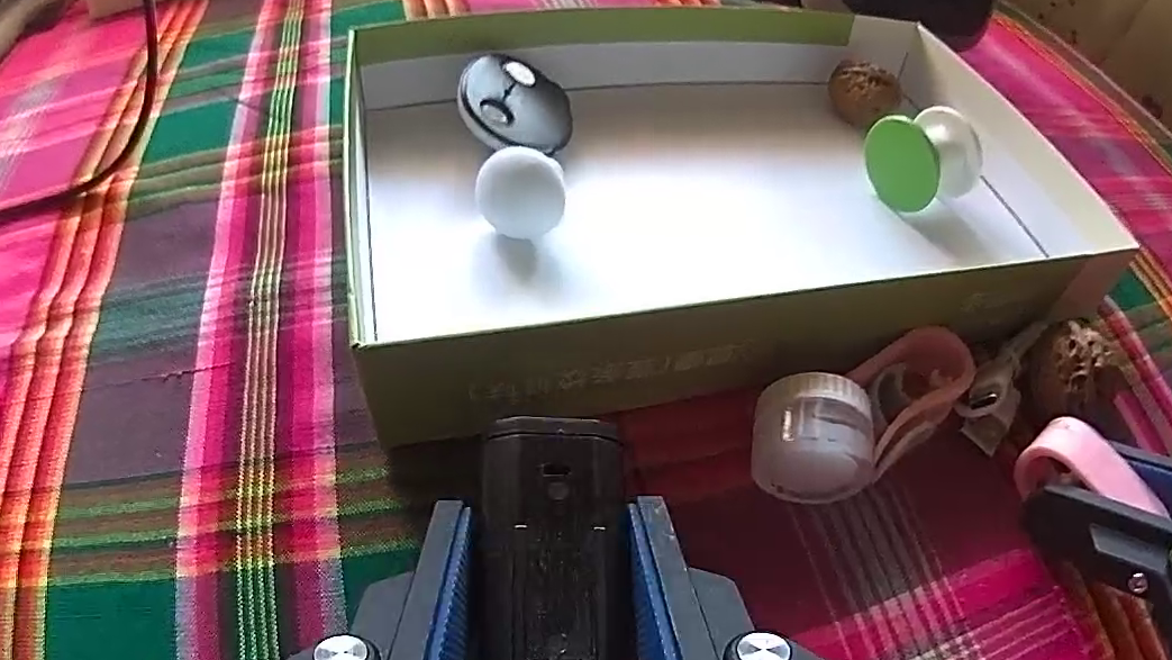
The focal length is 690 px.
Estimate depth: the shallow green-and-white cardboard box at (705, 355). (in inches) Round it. 6 inches.
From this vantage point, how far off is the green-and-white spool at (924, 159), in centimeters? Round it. 19 centimeters.
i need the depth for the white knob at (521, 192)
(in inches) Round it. 7 inches.
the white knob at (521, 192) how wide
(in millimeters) 24 millimeters.
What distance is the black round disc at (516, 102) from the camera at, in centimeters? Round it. 21 centimeters.
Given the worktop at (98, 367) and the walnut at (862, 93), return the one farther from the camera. The walnut.
